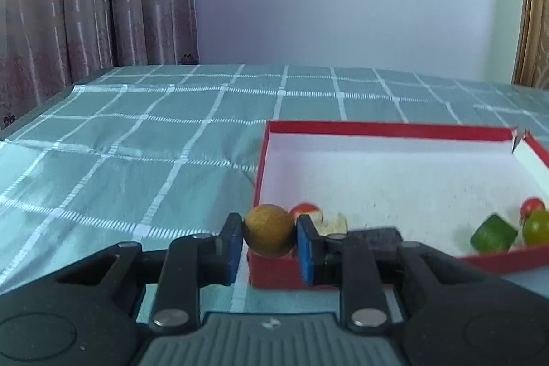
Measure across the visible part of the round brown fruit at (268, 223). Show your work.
Real span ≈ 2.1 cm
Edge pixels: (268, 204), (268, 256)
Apparent span = 256 - 204 = 52 px
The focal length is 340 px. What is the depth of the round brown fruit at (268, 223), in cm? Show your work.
Distance = focal length * real span / apparent span = 340 * 2.1 / 52 = 13.7 cm
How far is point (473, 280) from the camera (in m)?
0.070
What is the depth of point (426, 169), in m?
0.326
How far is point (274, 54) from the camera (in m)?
1.260
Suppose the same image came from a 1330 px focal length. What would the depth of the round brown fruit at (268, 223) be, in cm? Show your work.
Distance = focal length * real span / apparent span = 1330 * 2.1 / 52 = 53.7 cm
